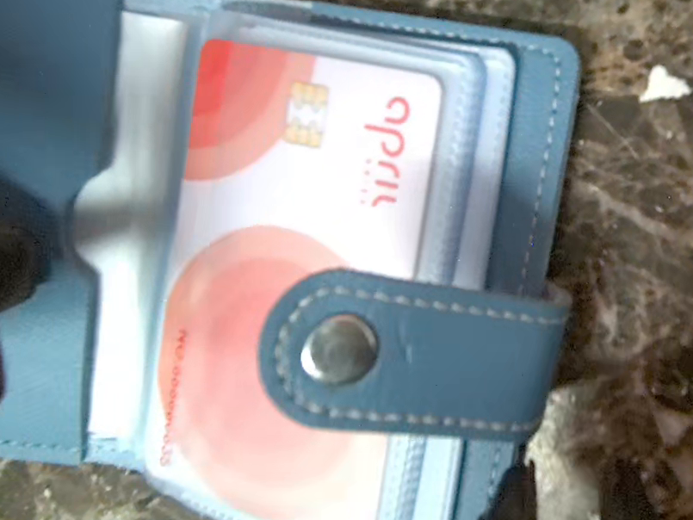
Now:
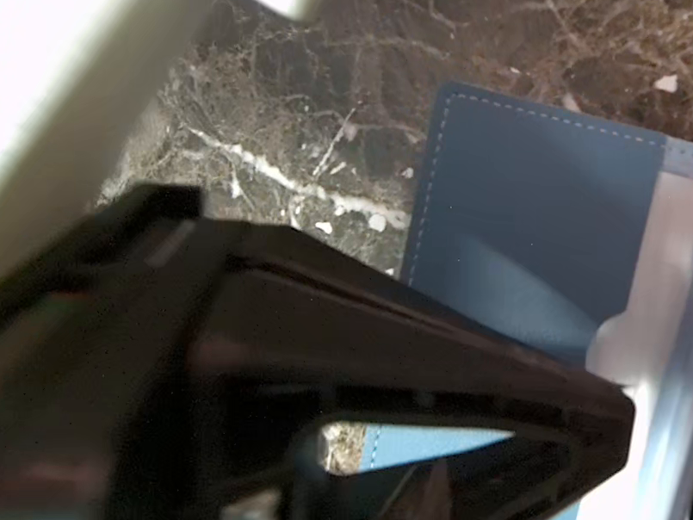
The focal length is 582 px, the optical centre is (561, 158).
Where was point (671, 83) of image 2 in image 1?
out of view
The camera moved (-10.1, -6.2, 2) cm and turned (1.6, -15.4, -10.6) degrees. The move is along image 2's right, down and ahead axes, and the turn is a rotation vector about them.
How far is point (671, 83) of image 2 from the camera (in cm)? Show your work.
In image 1: out of view, so can't triangulate
Depth ≈ 15.5 cm
